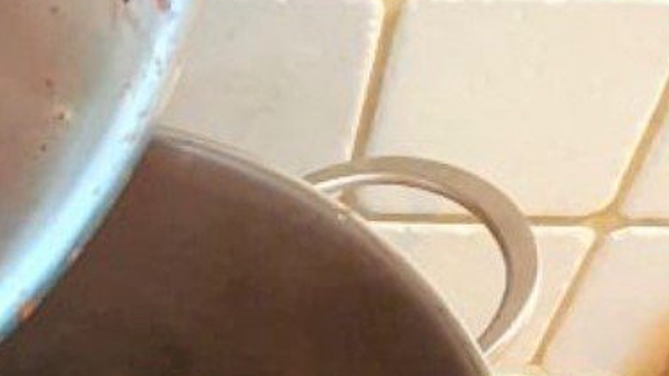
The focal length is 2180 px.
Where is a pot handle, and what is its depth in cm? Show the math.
Pixel: (475, 205)
Edge pixels: (361, 159), (537, 291)
Size in pixels = √((537 − 361)² + (291 − 159)²) = 220 px
Real size ≈ 6.1 cm
Depth = focal length × real size / size in pixels = 2180 × 6.1 / 220 = 60.4 cm
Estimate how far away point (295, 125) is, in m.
0.689
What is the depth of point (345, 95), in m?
0.677
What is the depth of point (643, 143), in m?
0.691
